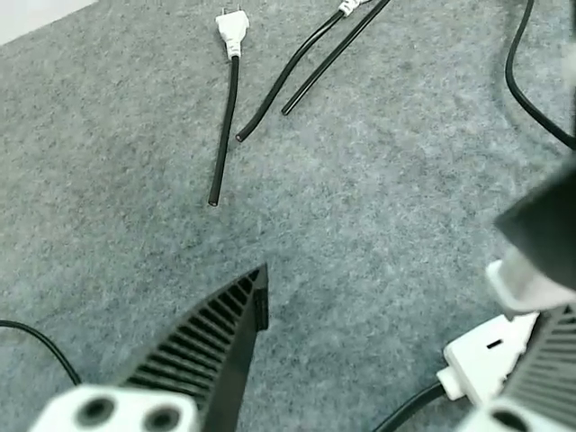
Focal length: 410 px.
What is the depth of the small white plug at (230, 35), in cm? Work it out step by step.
True size: about 1.8 cm
Opposite edges: (222, 38), (246, 30)
Size in the image = sqrt((246 - 222)^2 + (38 - 30)^2) = 25 px
Depth = focal length * true size / size in the image = 410 * 1.8 / 25 = 29.5 cm
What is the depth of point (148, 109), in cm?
29.5
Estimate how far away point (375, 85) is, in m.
0.253
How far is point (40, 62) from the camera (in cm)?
35.4
